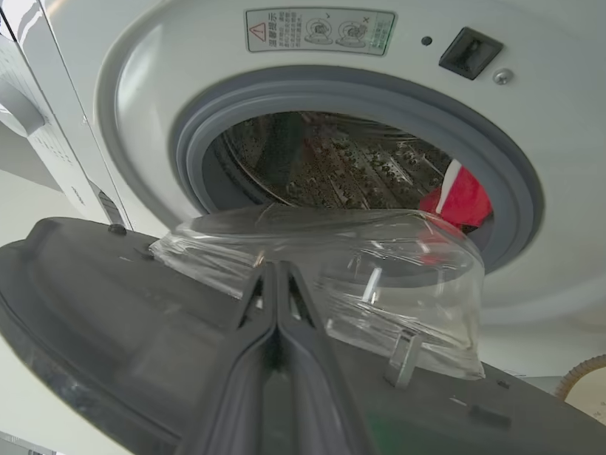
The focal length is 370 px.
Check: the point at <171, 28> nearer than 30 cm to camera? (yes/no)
Yes.
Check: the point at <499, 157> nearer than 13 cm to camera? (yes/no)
No.
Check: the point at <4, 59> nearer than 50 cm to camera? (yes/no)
Yes.
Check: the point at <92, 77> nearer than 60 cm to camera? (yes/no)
Yes.
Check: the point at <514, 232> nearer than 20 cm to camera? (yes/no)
No.
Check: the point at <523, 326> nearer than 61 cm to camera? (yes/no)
Yes.
